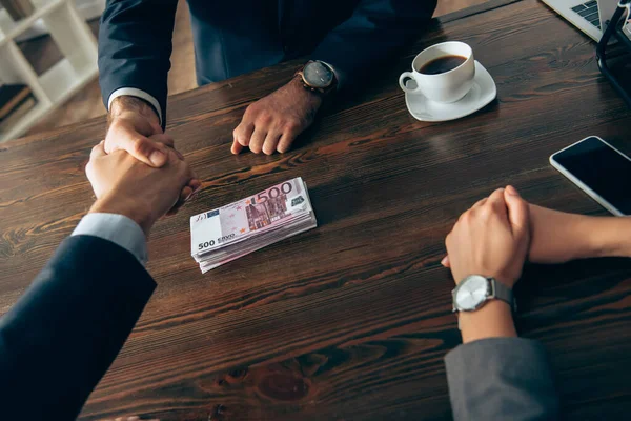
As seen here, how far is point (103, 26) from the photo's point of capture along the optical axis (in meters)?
1.41

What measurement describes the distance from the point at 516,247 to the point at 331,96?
0.60 meters

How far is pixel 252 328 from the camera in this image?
2.93 feet

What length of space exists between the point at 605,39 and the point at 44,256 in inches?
48.2

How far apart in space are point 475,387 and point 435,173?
0.43 metres

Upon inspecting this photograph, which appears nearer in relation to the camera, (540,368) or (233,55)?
(540,368)

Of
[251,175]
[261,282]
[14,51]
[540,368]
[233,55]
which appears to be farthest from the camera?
[14,51]

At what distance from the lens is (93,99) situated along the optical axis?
3.29 metres

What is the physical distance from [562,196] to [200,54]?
1170 mm

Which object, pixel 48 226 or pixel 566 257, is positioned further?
pixel 48 226

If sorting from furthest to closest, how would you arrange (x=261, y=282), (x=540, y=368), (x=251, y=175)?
(x=251, y=175) → (x=261, y=282) → (x=540, y=368)

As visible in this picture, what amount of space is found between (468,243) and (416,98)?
43 cm

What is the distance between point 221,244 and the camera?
98 cm

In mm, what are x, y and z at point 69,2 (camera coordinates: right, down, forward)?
(-1455, -1230, 3197)

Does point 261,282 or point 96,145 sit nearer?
point 261,282

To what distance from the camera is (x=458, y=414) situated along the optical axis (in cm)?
71

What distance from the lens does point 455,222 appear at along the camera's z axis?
36.3 inches

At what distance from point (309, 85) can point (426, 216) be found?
46 centimetres

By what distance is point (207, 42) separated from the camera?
1.60 metres

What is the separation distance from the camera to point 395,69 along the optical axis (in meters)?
1.26

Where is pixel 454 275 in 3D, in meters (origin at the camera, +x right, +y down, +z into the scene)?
(0.22, 0.10, 0.84)

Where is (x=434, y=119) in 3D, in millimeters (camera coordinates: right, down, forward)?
(242, -184, 1094)

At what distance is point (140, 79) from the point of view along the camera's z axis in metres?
1.32
